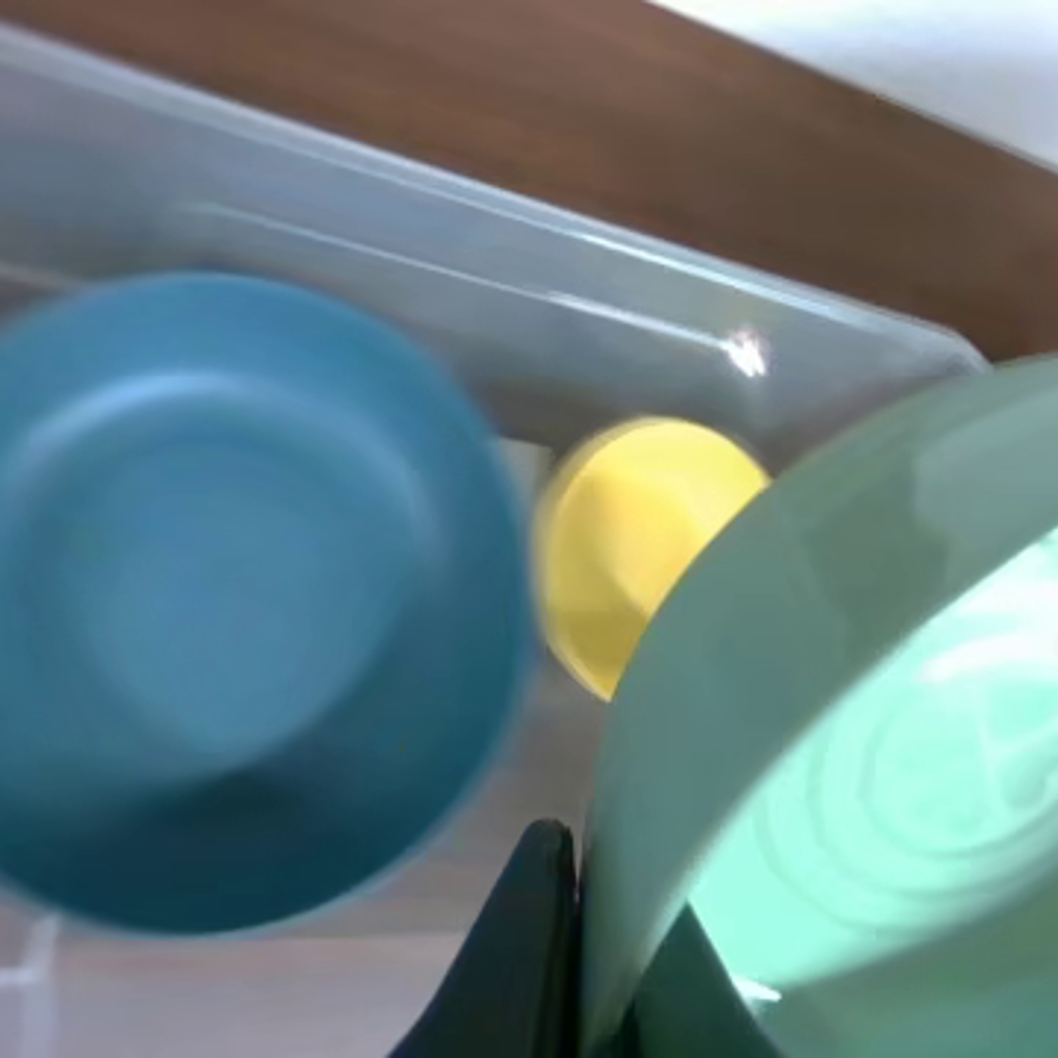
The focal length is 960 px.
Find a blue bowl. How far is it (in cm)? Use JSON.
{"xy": [192, 592], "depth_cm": 33.3}
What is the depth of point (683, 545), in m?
0.42
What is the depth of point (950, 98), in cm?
54.2
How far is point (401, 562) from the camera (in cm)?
36.2
